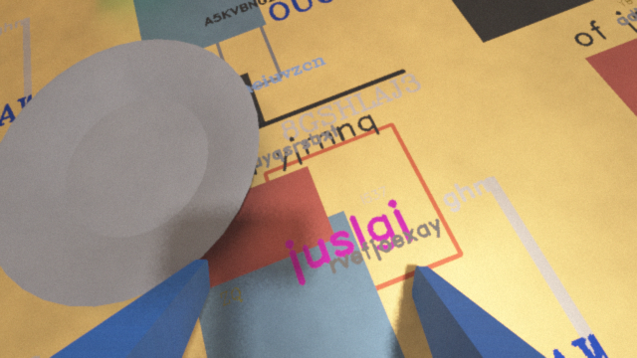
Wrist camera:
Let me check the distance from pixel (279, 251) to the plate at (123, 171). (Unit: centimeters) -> Around 10.4 cm
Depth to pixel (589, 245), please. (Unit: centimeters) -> Around 14.6 cm
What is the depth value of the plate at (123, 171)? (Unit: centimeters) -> Around 18.2 cm
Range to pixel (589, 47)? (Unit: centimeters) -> Around 18.0 cm
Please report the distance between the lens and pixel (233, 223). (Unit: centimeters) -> Around 16.8 cm
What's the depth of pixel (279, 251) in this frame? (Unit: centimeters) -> Around 16.1 cm
